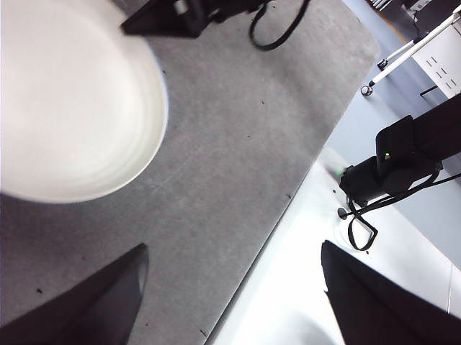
Input: Relative to where the hand is now, is the white plate @ (72, 100) left or right?
Output: Left.
Input: how far ahead of the gripper tips is the white plate @ (72, 100) along its axis
(Unit: cm)
Output: 21.5 centimetres.
